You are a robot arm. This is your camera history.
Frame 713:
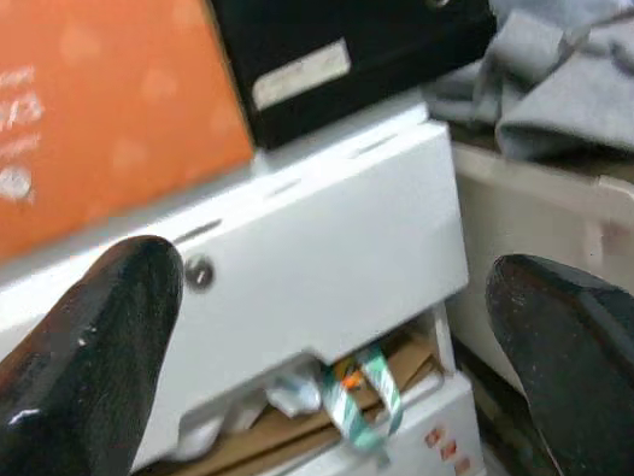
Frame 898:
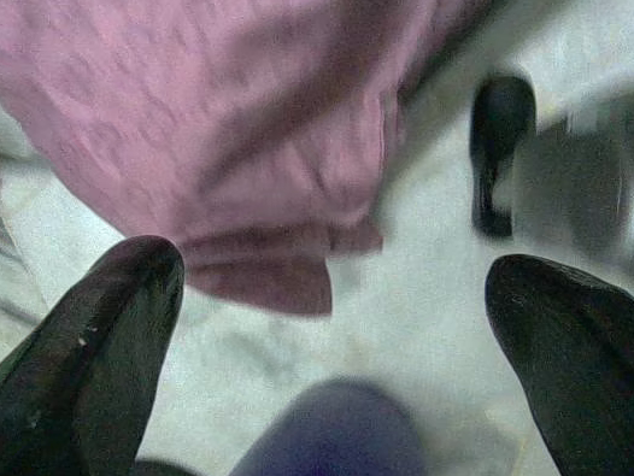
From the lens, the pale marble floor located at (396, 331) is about 63.0 centimetres away.
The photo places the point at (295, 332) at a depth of 65.6 centimetres.
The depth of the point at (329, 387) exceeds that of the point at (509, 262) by 57.0 centimetres.
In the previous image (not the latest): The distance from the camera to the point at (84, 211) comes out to 29.5 centimetres.
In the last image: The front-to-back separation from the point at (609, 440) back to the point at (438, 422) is 58.5 centimetres.
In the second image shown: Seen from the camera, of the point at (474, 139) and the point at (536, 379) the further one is the point at (474, 139).
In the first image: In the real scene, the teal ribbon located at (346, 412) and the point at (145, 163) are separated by 28.8 centimetres, point to point.
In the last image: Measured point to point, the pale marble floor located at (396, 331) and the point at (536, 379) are 55.5 centimetres apart.
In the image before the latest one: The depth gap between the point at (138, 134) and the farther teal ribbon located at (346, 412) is 16.1 centimetres.
